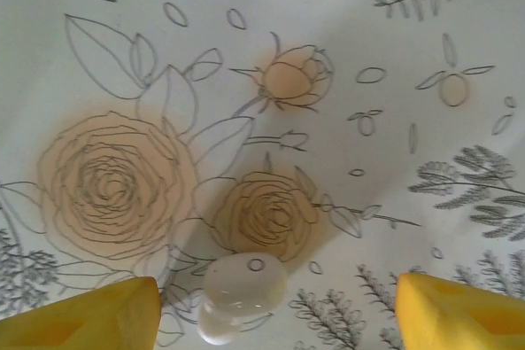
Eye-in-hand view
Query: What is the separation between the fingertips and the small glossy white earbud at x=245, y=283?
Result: The small glossy white earbud at x=245, y=283 is 1.0 centimeters away.
